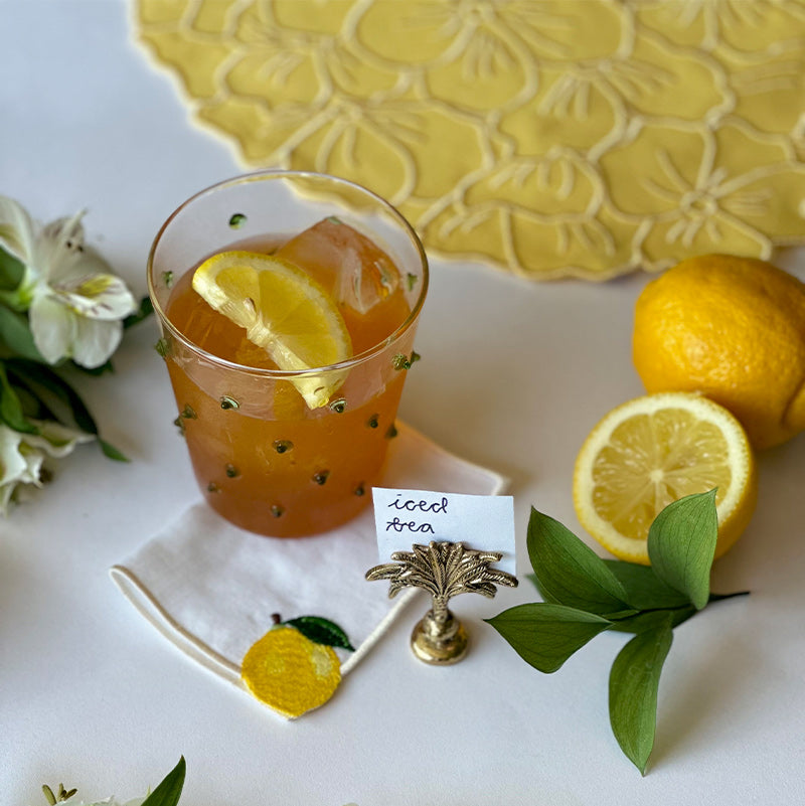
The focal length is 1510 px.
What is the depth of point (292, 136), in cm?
66.1
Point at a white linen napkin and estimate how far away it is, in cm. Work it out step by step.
Pixel: (282, 575)
Edges: (146, 617), (505, 484)
Size in the image = sqrt((505 - 146)^2 + (617 - 484)^2) = 383 px
Actual size ≈ 13.2 cm
Depth = focal length * actual size / size in the image = 1510 * 13.2 / 383 = 52.0 cm
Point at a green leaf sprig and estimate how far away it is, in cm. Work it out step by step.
Pixel: (618, 607)
Edges: (553, 671), (710, 490)
Size in the image = sqrt((710 - 553)^2 + (671 - 490)^2) = 240 px
Actual size ≈ 7.5 cm
Depth = focal length * actual size / size in the image = 1510 * 7.5 / 240 = 47.2 cm
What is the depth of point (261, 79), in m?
0.683
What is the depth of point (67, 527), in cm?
53.4
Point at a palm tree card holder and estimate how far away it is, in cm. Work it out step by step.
Pixel: (442, 557)
Edges: (442, 493), (446, 664)
Size in the image = sqrt((446 - 442)^2 + (664 - 493)^2) = 171 px
Actual size ≈ 5.2 cm
Depth = focal length * actual size / size in the image = 1510 * 5.2 / 171 = 45.9 cm
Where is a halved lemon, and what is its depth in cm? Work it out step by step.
Pixel: (661, 469)
Edges: (575, 497), (748, 443)
Size in the image = sqrt((748 - 575)^2 + (497 - 443)^2) = 181 px
Actual size ≈ 6.2 cm
Depth = focal length * actual size / size in the image = 1510 * 6.2 / 181 = 51.7 cm
